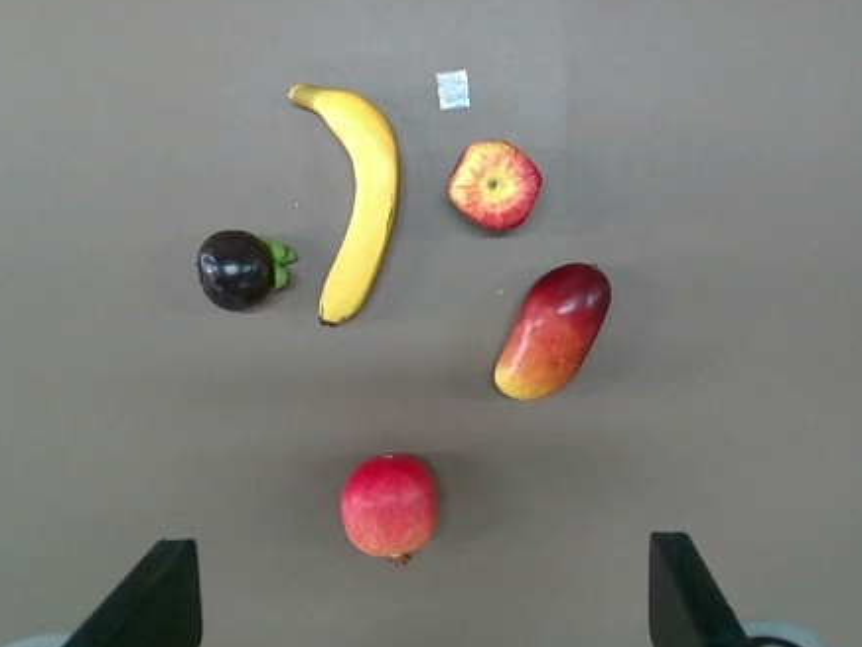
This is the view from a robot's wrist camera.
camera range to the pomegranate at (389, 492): 58.9 centimetres.
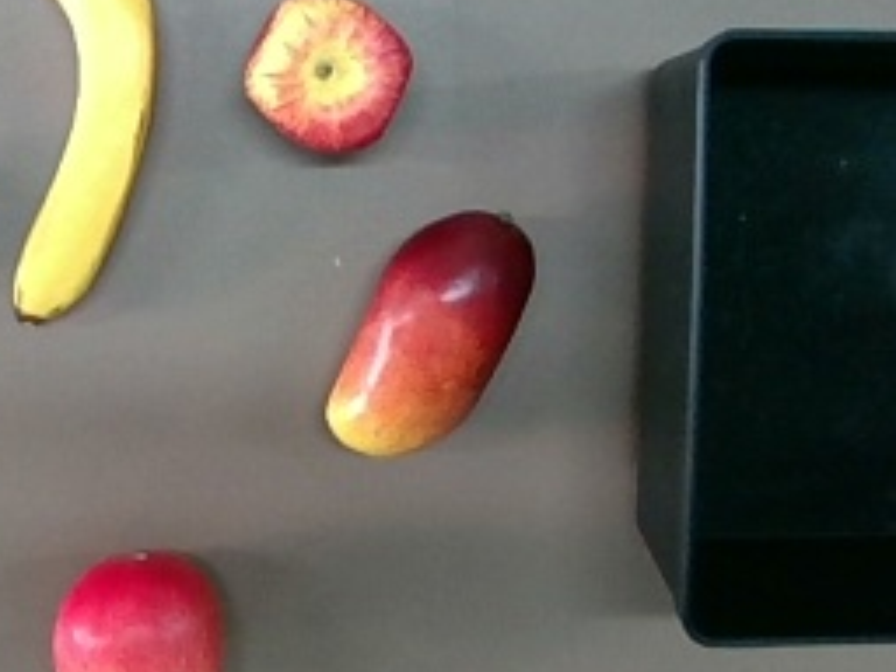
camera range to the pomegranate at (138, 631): 58.3 centimetres.
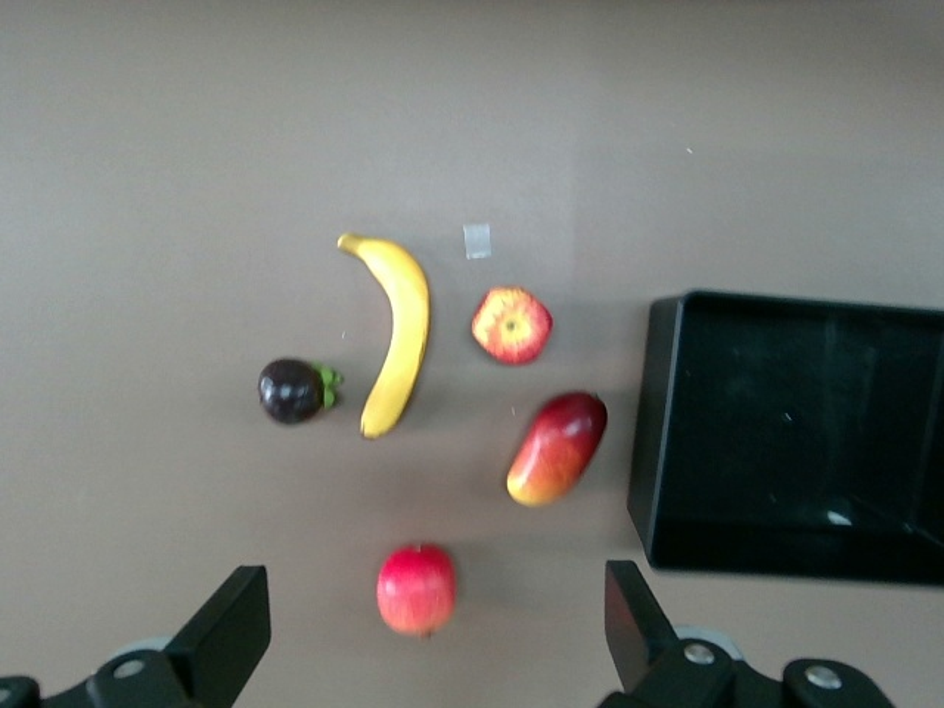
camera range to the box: 57.3 centimetres.
